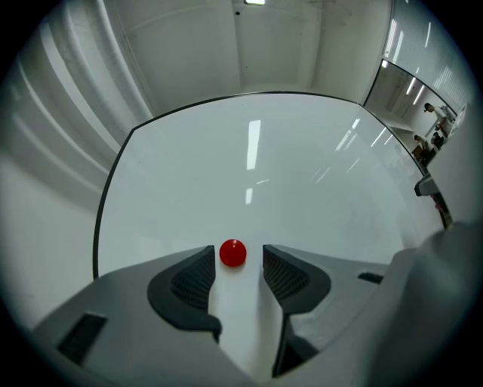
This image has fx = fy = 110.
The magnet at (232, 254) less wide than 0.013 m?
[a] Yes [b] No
b

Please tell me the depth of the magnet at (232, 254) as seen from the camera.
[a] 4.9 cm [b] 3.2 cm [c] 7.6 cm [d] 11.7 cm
d

